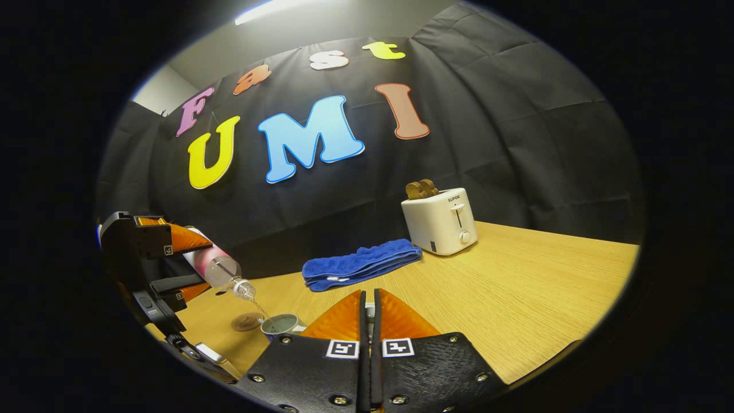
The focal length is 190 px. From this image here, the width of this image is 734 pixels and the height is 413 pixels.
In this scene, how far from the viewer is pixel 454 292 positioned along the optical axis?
0.248 meters

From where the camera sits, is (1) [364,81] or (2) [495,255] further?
(1) [364,81]

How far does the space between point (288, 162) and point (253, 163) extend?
15.3 cm

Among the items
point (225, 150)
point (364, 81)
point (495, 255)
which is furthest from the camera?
point (364, 81)

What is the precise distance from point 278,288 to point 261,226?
0.264 metres

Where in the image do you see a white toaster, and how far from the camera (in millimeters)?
(440, 221), 397 millimeters

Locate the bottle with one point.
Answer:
(221,269)

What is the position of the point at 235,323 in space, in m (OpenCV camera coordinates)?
(-0.276, 0.266, 0.234)

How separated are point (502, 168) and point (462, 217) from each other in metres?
0.389

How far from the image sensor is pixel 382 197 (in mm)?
645

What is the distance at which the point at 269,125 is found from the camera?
597mm

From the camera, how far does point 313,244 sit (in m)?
0.622

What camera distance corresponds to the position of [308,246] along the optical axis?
0.620 metres

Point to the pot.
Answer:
(281, 325)

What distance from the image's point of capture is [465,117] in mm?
600

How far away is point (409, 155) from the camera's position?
65.8 cm

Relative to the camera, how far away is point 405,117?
0.657 m

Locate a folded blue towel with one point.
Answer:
(361, 263)

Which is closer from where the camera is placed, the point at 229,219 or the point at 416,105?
the point at 229,219

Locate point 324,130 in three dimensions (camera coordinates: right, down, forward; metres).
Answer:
(-0.162, -0.345, 0.613)

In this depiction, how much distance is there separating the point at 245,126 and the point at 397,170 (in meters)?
0.690
